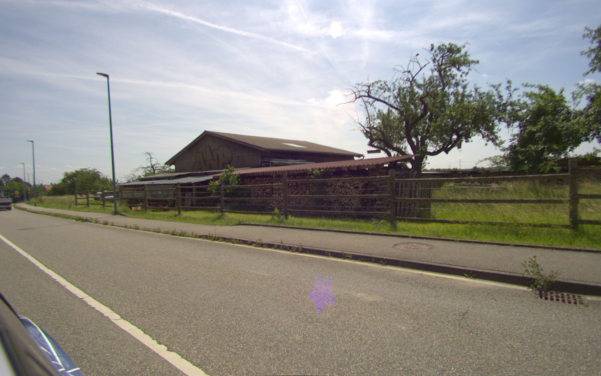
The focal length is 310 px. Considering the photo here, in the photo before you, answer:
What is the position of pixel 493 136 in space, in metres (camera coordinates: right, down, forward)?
(11.94, -2.96, 18.86)

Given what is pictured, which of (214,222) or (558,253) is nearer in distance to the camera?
(558,253)

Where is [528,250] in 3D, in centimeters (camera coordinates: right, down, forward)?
(409, 109, 549)

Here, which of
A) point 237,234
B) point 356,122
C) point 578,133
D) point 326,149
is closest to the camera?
point 237,234

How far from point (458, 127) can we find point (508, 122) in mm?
3118

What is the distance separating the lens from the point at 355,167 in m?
13.4

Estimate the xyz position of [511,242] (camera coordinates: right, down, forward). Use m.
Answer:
(4.14, 1.03, 5.98)

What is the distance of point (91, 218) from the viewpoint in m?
17.9

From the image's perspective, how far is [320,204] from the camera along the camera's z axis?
48.3 feet

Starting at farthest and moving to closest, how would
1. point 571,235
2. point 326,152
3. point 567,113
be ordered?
1. point 326,152
2. point 567,113
3. point 571,235

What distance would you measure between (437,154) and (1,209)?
41.8m

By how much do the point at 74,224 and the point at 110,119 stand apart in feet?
20.6

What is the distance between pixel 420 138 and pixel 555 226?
1483cm

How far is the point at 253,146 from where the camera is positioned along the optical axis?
2534 cm

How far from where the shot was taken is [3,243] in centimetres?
1009

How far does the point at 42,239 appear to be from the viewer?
418 inches

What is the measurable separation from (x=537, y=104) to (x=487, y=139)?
290 inches

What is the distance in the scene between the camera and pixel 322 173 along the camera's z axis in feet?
46.1

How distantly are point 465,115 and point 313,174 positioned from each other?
24.4 feet

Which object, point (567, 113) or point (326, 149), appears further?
point (326, 149)

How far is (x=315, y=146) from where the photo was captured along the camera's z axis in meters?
35.1

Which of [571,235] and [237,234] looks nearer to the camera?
[571,235]

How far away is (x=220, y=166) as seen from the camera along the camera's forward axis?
96.2 feet
